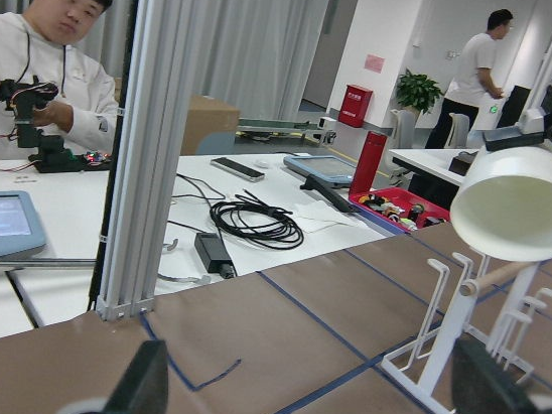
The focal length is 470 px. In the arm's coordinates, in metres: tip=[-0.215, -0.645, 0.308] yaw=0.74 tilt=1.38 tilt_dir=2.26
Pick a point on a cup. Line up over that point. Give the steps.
Cup: pixel (518, 202)
Where the gripper would land: below the picture
Offset right in the picture ≈ 0.179 m
Offset up in the picture ≈ 0.214 m
Picture right, in the arm's axes = (cos(yaw), sin(yaw)) = (cos(0.74), sin(0.74)) = (0.738, 0.674)
Picture up, in the arm's axes = (-sin(yaw), cos(yaw)) = (-0.674, 0.738)
Move = offset right · picture right + offset up · picture up = 0.179 · (0.738, 0.674) + 0.214 · (-0.674, 0.738) = (-0.012, 0.279) m
New position = tip + move = (-0.215, -0.645) + (-0.012, 0.279) = (-0.227, -0.366) m
Distance to move = √((-0.012)² + 0.279²) = 0.279 m
Already lined up (within 0.02 m)? 0.279 ≥ 0.02, so no
